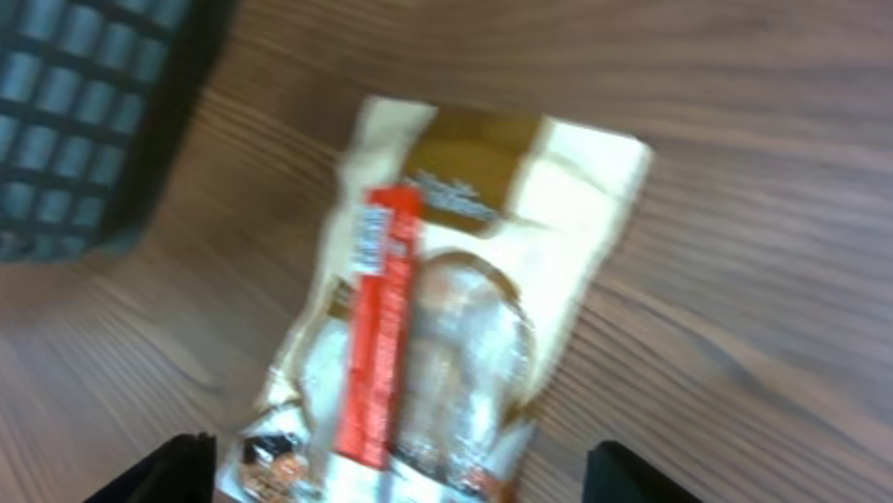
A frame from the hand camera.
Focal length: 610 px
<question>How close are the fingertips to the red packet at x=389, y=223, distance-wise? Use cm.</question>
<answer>19.0 centimetres</answer>
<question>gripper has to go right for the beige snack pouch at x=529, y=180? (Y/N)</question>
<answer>Y</answer>
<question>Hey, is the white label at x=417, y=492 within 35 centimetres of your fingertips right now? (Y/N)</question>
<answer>Y</answer>
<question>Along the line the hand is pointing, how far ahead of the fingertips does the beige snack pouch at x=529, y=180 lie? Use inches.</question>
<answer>7.0 inches</answer>
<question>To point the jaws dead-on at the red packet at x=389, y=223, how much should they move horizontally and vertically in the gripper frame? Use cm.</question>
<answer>left: 0.7 centimetres and down: 3.5 centimetres</answer>
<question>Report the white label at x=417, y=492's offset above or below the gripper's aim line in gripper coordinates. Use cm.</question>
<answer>down: 13.0 centimetres</answer>
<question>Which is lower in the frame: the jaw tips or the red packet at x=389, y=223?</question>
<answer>the jaw tips</answer>
